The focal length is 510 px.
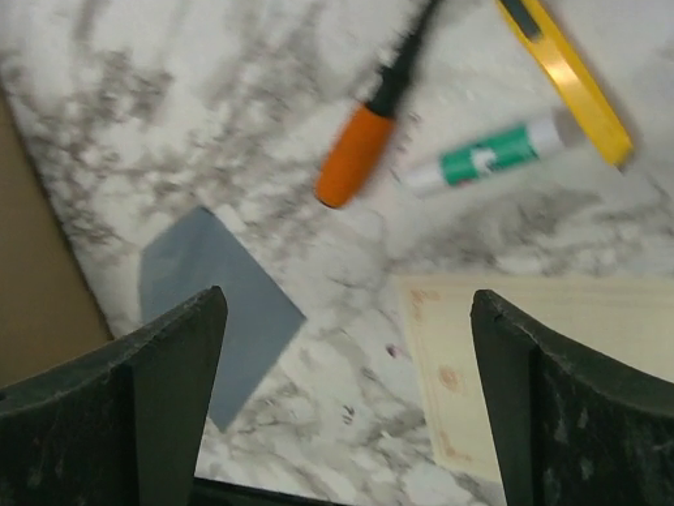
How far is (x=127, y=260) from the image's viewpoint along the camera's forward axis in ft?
1.743

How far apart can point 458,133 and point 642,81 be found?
8.7 centimetres

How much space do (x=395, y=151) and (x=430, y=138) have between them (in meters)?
0.024

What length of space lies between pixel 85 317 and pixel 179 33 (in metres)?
0.371

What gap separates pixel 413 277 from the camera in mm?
312

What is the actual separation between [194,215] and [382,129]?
215 millimetres

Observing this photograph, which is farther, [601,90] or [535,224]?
[535,224]

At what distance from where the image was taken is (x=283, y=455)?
481mm

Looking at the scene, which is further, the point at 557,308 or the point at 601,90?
the point at 557,308

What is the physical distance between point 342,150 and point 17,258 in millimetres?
440

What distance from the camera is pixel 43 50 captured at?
1.603ft

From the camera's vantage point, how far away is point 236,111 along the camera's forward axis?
356 mm

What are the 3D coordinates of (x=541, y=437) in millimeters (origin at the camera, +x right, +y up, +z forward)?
(37, -33, 91)

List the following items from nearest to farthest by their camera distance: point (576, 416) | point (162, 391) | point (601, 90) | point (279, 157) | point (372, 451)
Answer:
point (576, 416) < point (162, 391) < point (601, 90) < point (279, 157) < point (372, 451)

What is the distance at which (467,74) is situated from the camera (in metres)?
0.246

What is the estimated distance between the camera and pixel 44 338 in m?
0.560

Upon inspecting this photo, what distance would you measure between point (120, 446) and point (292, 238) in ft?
0.920

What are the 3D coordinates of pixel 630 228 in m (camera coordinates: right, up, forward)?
(0.134, 0.011, 0.224)

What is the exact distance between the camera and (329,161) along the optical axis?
289 millimetres

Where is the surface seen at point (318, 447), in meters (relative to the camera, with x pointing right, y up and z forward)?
(-0.015, -0.165, 0.441)

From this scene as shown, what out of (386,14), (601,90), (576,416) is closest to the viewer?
(576,416)

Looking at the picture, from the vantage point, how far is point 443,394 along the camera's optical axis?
33.2 cm

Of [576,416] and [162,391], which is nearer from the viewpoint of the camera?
[576,416]
